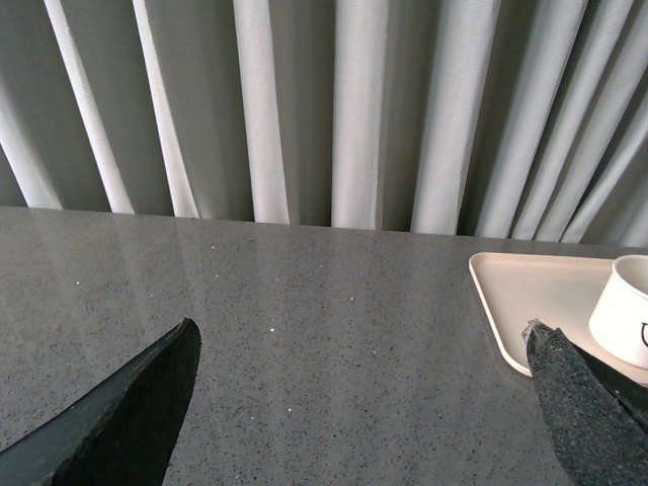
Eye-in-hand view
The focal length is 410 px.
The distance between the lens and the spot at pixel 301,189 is sixty-six centimetres.
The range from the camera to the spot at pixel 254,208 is sixty-eight centimetres.
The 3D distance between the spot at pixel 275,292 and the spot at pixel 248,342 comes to nine centimetres.
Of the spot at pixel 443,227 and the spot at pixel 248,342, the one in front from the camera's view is the spot at pixel 248,342.
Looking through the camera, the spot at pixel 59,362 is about forty-one centimetres away.
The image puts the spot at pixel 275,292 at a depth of fifty-two centimetres.
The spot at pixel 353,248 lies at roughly sixty-one centimetres from the camera.
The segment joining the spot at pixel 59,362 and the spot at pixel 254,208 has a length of thirty-six centimetres.
